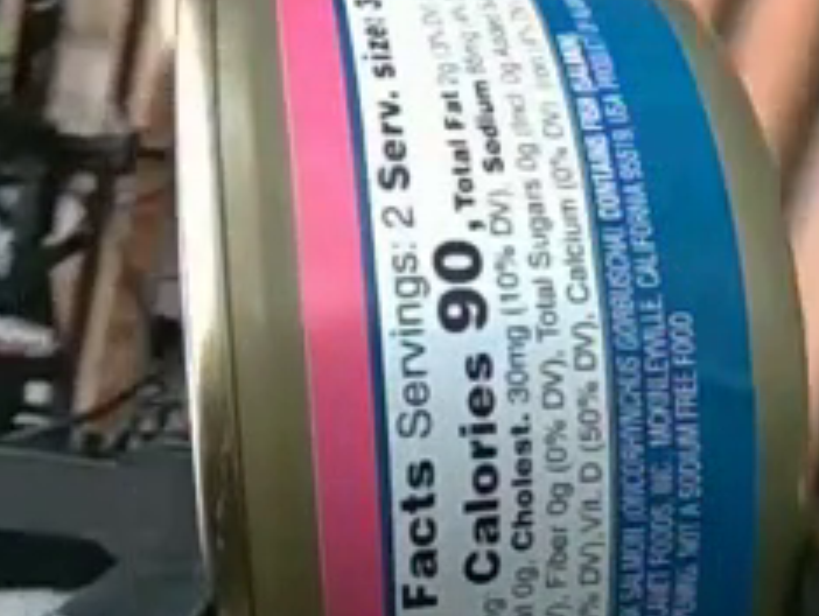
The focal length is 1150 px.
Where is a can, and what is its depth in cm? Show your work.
Pixel: (498, 344)
Opposite edges: (194, 403), (801, 351)
Apparent span = √((801 - 194)² + (403 - 351)²) = 609 px
True span ≈ 4.4 cm
Distance from the camera = focal length × true span / apparent span = 1150 × 4.4 / 609 = 8.3 cm
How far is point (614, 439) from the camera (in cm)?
7.9
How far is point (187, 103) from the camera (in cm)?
8.2
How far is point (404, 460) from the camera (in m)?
0.076
